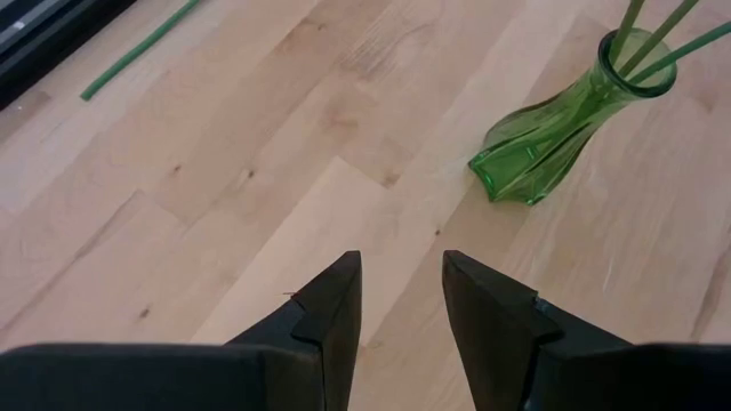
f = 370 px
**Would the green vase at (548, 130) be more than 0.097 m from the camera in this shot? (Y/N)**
Y.

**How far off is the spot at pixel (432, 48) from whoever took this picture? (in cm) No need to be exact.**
It's about 31 cm away.

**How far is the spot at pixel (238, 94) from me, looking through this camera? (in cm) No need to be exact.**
Roughly 28 cm from the viewpoint.

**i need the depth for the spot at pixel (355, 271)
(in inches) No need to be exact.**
Depth: 4 in.

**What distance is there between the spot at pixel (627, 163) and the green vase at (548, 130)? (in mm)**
Somewhere around 129 mm.

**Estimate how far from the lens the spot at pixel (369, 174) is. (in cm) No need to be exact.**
It's roughly 27 cm from the lens.

